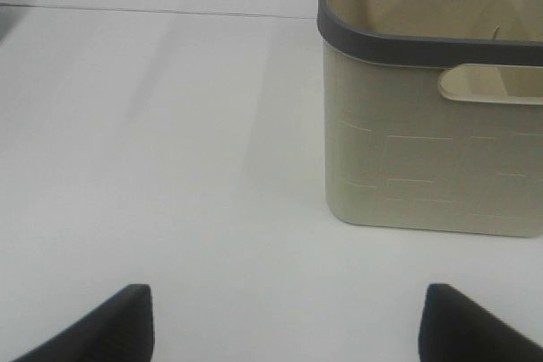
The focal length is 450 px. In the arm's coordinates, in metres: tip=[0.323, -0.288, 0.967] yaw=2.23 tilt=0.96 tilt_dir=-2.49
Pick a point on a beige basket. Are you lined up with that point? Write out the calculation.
Beige basket: pixel (448, 161)
Going straight down, the gripper lands: below the picture
Offset right in the picture: about 0.127 m
Offset up in the picture: about 0.171 m
Picture right, in the arm's axes = (cos(yaw), sin(yaw)) = (cos(2.23), sin(2.23)) = (-0.612, 0.790)
Picture up, in the arm's axes = (-sin(yaw), cos(yaw)) = (-0.790, -0.612)
Move = offset right * picture right + offset up * picture up = 0.127 * (-0.612, 0.790) + 0.171 * (-0.790, -0.612) = (-0.213, -0.004) m
Target = tip + move = (0.323, -0.288) + (-0.213, -0.004) = (0.110, -0.292) m
Length of the move = sqrt((-0.213)^2 + (-0.004)^2) = 0.213 m
Lined up (within 0.02 m)? 0.213 >= 0.02, so no
